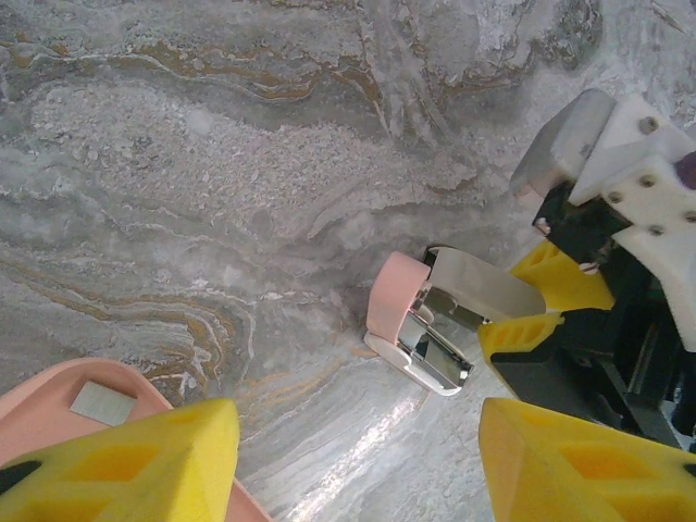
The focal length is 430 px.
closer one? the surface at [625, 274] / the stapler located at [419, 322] the surface at [625, 274]
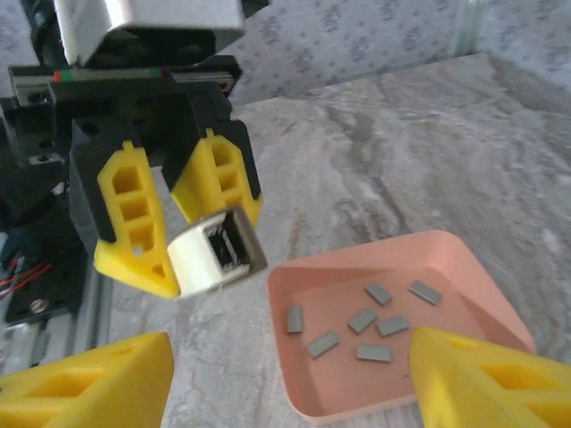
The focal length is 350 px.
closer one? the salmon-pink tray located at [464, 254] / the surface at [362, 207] the salmon-pink tray located at [464, 254]
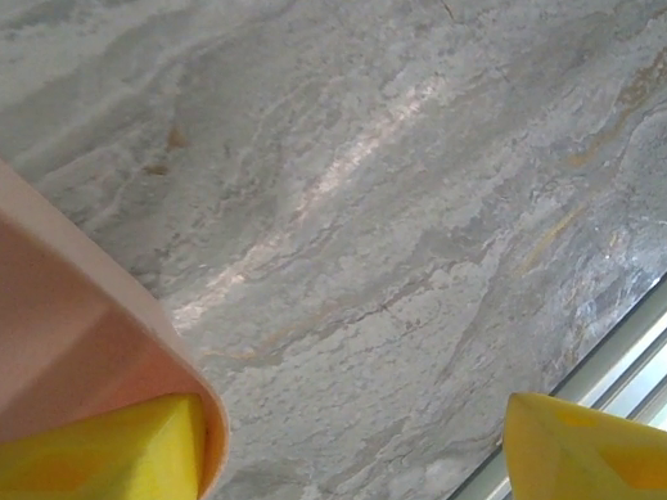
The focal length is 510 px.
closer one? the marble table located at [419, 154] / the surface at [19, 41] the surface at [19, 41]
